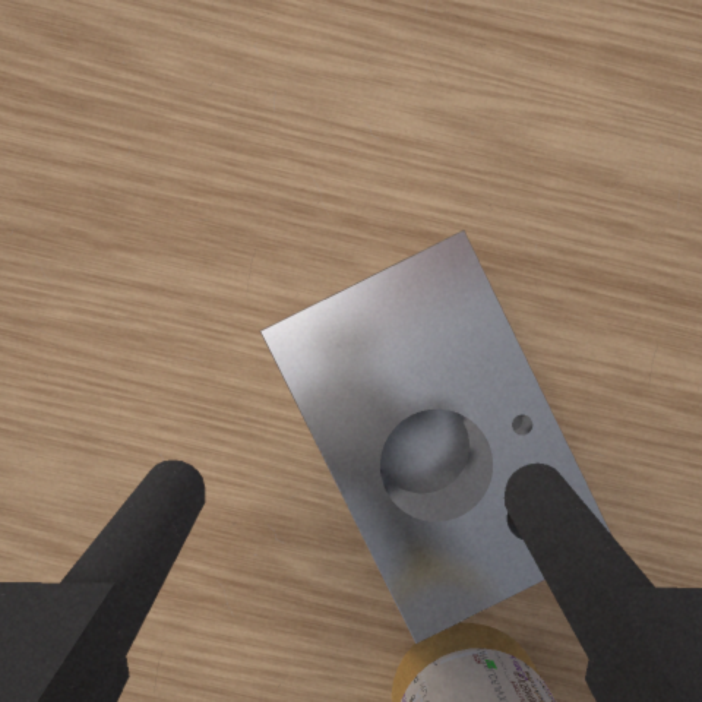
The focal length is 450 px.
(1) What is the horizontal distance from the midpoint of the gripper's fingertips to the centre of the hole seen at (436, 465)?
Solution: 3 centimetres
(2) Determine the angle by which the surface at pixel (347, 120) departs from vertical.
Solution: 90 deg
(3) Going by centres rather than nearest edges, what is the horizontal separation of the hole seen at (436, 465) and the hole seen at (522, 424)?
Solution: 3 centimetres
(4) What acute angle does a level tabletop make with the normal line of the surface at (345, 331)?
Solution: 90 deg
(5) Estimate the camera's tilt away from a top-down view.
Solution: 1 deg
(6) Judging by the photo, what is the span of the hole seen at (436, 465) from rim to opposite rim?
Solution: 4 centimetres
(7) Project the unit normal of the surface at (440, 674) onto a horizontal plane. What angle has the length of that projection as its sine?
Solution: 90 deg
